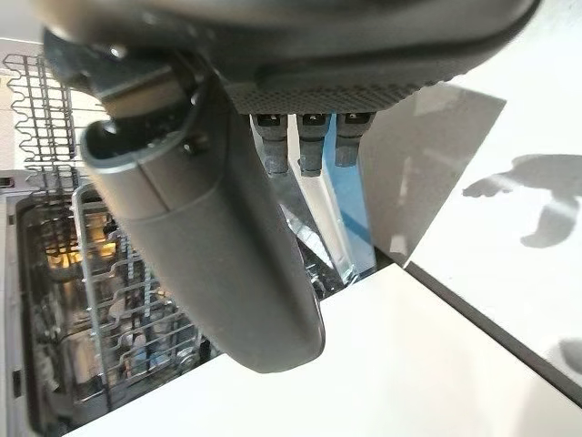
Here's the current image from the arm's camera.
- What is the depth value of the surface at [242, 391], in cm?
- I'd say 37.5 cm.
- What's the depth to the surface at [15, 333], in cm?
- 34.6 cm or so.
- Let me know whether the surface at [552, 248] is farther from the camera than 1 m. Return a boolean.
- False
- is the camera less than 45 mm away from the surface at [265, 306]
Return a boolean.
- False
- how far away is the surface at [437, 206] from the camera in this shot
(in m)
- 0.602 m or so.
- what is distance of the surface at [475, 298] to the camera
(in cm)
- Close to 57.9 cm.
